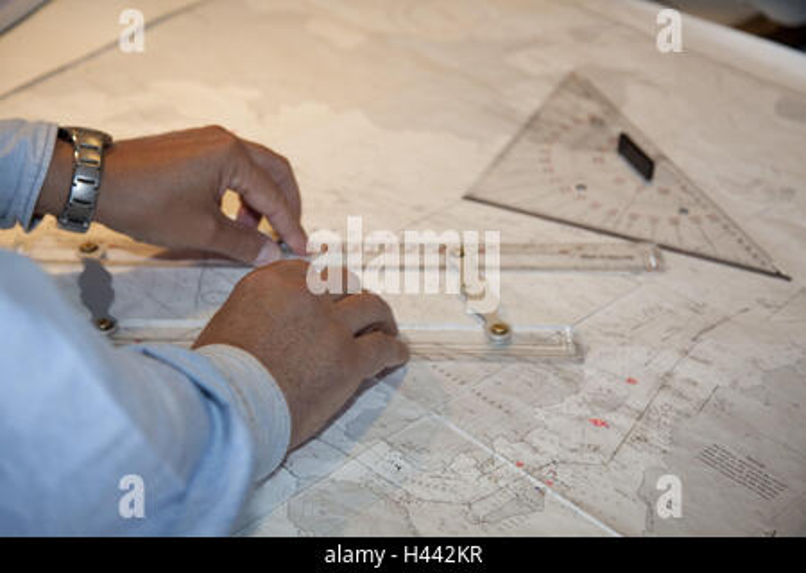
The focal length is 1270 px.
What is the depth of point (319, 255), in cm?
84.9
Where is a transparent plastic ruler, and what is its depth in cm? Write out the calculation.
Location: (509, 255)
Endpoints: (15, 249), (660, 260)
Span in pixels = √((660 − 15)² + (260 − 249)²) = 645 px
Real span ≈ 43.2 cm
Distance from the camera = focal length × real span / span in pixels = 1270 × 43.2 / 645 = 85.1 cm
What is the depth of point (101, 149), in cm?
78.5
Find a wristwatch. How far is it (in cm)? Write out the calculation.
Location: (83, 176)
Endpoints: (77, 231), (88, 129)
Span in pixels = √((88 − 77)² + (231 − 129)²) = 103 px
Real span ≈ 6.3 cm
Distance from the camera = focal length × real span / span in pixels = 1270 × 6.3 / 103 = 77.7 cm
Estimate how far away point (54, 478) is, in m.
0.577
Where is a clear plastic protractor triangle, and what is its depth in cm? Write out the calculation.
Location: (609, 185)
Endpoints: (516, 138), (781, 274)
Span in pixels = √((781 − 516)² + (274 − 138)²) = 298 px
Real span ≈ 21.5 cm
Distance from the camera = focal length × real span / span in pixels = 1270 × 21.5 / 298 = 91.6 cm
